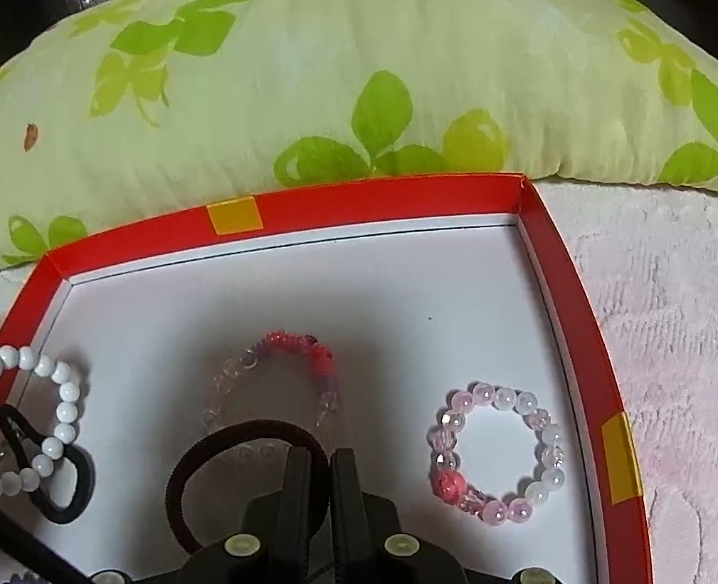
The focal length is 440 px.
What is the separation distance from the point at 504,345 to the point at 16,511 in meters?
0.220

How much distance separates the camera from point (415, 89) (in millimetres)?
198

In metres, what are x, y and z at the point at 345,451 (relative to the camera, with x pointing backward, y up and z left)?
(-0.117, -0.044, 0.003)

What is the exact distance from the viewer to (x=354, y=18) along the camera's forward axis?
195 millimetres

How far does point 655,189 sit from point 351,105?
191 millimetres

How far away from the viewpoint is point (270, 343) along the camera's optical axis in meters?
0.166

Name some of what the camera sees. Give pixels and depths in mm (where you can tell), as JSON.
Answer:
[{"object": "black hair tie", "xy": [52, 478]}, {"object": "dark maroon hair band", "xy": [230, 471]}, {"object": "pink bead bracelet", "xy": [498, 453]}, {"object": "red-and-clear bracelet", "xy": [280, 371]}, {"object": "red-rimmed tray", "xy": [379, 200], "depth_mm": 199}]

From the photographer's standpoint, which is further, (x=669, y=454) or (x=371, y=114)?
(x=371, y=114)

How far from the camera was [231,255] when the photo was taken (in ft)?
0.690

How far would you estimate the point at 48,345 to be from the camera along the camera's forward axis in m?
0.194

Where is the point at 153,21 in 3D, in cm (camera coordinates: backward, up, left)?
(-23.4, 19.1, 13.2)

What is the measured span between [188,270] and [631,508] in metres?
0.211

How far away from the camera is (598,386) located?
0.402 feet

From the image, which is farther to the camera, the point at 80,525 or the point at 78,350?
the point at 78,350

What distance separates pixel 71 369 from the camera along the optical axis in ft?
0.547

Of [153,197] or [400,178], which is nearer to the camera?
[400,178]

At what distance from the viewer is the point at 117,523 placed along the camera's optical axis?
0.126 m

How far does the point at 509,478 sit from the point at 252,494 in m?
0.084
